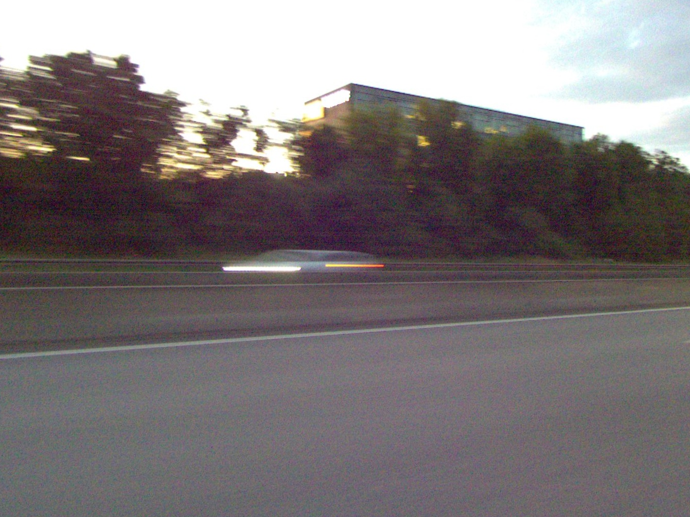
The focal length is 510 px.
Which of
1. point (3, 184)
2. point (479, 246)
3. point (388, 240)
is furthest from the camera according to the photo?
point (479, 246)

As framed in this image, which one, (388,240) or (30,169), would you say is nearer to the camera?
(30,169)

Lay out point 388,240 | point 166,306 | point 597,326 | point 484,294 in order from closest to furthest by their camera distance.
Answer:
point 166,306
point 597,326
point 484,294
point 388,240

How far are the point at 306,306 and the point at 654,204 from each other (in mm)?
63812

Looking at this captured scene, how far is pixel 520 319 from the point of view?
471 inches

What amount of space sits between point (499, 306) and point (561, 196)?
4749 centimetres

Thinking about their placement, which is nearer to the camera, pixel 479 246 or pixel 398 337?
pixel 398 337

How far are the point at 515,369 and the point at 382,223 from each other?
115ft

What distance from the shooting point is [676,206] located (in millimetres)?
68074

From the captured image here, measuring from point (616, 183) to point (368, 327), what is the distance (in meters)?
58.9

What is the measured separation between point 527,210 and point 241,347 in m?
50.4

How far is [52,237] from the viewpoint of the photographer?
99.5 ft

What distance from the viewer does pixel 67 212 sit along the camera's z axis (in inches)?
1405

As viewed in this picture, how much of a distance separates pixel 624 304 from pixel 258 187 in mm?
26529

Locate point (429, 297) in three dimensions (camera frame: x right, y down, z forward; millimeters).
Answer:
(1952, 867, 11651)

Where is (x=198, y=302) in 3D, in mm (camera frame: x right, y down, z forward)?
(-2574, 752, 8930)

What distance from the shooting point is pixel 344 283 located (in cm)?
1264

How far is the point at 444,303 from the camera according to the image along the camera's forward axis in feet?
38.9

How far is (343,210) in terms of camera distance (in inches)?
1575

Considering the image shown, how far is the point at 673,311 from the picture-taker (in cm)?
1433

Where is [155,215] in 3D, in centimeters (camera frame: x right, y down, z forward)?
(-1201, -264, 3207)

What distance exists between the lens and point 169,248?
32.8m

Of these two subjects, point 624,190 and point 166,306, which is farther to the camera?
point 624,190
